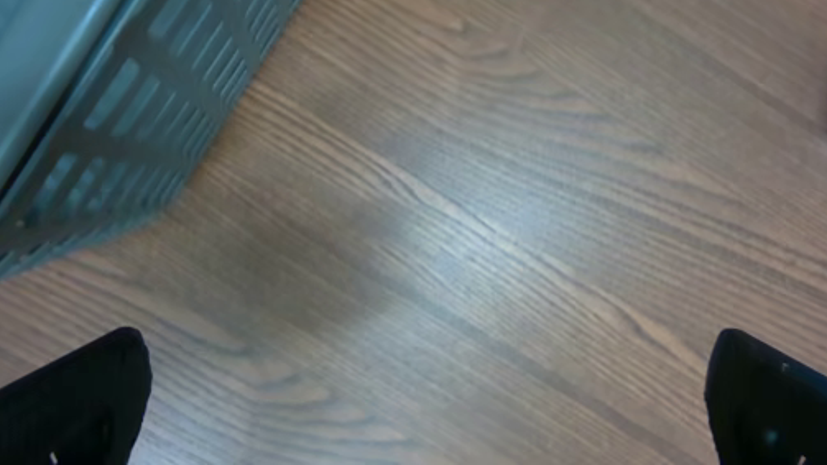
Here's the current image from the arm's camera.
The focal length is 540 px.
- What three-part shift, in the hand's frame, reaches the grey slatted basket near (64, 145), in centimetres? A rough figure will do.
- 10 centimetres left, 1 centimetre up, 7 centimetres forward.
